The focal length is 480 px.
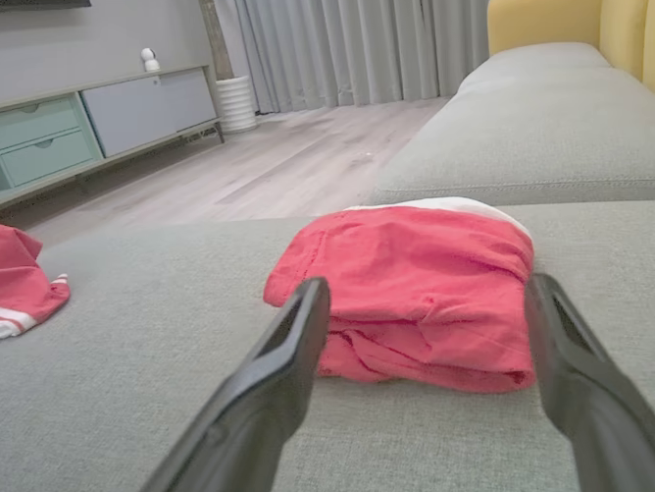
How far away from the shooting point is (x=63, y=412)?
32.7 cm

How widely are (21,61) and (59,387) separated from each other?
9.171ft

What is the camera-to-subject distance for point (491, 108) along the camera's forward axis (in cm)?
100.0

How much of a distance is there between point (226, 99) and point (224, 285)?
133.81 inches

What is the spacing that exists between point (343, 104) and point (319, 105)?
226mm

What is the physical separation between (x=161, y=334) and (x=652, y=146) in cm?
68.1

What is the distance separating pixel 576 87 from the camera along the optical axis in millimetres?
1073

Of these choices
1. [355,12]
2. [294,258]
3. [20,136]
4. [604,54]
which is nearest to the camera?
[294,258]

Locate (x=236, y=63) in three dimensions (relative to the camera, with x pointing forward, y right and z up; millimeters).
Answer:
(4152, -719, 1489)

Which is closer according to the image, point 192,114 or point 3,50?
point 3,50

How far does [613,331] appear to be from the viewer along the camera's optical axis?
0.838 feet

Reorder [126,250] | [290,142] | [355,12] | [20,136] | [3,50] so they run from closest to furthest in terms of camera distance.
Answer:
[126,250]
[20,136]
[3,50]
[290,142]
[355,12]

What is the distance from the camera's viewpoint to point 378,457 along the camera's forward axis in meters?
0.23

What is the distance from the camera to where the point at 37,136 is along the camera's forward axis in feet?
7.53

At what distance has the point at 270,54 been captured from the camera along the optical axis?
4.23 meters

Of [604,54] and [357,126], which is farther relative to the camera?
[357,126]

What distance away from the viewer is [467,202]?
13.34 inches

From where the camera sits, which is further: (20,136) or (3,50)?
(3,50)

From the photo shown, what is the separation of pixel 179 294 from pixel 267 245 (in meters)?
0.10

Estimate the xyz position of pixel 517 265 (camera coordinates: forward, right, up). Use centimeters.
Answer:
(28.1, 11.5, -1.2)

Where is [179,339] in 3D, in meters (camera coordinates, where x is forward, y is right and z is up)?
(0.364, -0.102, -0.066)

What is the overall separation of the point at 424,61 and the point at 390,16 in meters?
0.42

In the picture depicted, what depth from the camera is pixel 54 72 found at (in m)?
2.78
